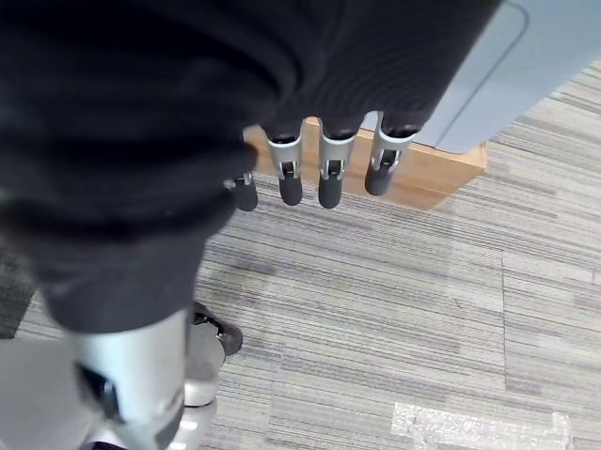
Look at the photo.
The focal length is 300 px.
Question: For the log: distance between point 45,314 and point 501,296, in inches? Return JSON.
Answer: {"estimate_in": 36.0}

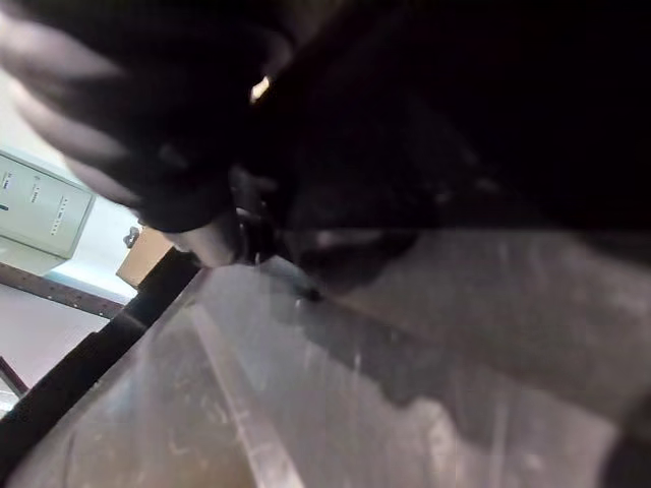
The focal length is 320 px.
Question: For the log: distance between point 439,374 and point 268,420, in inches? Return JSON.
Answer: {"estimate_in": 1.9}

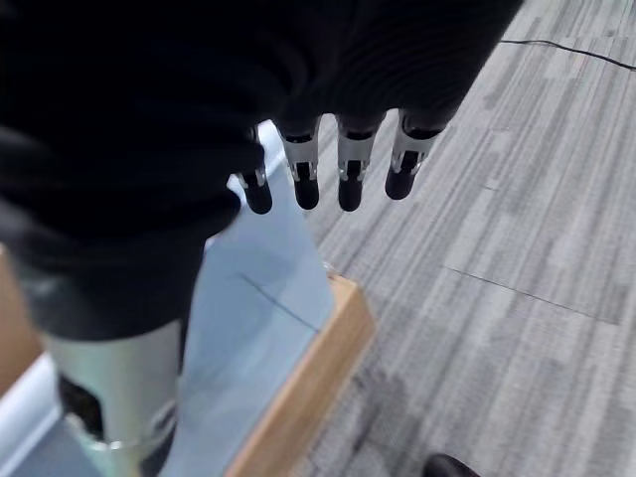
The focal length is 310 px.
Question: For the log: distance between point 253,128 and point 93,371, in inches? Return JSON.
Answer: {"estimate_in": 3.2}

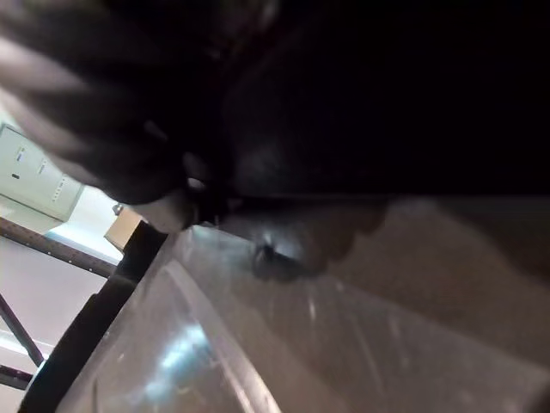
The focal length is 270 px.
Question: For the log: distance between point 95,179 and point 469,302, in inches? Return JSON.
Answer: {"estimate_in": 3.6}

